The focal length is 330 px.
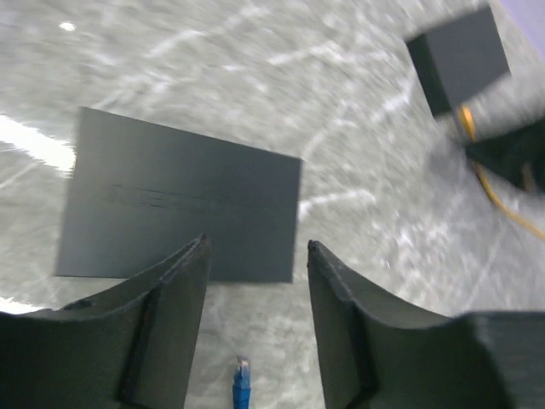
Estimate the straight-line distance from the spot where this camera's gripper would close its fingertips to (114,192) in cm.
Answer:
10.5

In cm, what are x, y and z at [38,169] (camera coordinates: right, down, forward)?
(-14.3, -2.3, 20.3)

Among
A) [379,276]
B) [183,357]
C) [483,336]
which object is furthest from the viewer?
[379,276]

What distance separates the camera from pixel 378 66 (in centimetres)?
35.7

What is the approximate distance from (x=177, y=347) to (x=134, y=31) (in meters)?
0.226

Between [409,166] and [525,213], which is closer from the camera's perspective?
[409,166]

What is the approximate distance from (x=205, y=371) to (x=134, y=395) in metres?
0.191

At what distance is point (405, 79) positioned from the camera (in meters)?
0.379

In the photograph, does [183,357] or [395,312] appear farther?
[183,357]

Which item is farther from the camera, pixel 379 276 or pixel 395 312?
pixel 379 276

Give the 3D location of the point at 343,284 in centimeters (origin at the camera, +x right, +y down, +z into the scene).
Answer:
(2.0, 2.2, 9.3)

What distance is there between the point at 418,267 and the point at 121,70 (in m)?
0.343

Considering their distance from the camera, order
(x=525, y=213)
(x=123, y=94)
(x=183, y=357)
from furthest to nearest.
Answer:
(x=525, y=213) → (x=123, y=94) → (x=183, y=357)

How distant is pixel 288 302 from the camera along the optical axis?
285 millimetres

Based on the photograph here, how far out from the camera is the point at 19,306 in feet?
0.637

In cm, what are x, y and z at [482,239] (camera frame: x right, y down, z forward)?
(27.9, 4.3, 43.6)

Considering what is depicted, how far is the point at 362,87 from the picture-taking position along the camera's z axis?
0.343m

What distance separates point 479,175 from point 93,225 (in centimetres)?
45.5

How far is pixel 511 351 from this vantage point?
0.031 meters

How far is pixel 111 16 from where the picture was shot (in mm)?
228

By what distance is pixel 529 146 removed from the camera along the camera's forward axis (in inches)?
11.52

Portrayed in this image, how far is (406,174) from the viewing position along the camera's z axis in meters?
0.369

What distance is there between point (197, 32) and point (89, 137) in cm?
12.5

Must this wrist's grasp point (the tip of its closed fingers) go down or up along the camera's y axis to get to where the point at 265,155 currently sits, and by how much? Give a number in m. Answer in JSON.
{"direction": "up", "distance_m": 0.056}

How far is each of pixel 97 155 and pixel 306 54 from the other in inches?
8.23

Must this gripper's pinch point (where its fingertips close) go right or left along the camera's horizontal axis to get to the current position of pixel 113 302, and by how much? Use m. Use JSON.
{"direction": "left", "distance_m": 0.031}

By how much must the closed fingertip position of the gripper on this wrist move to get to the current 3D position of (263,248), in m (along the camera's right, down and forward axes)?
(0.000, 0.013, 0.098)
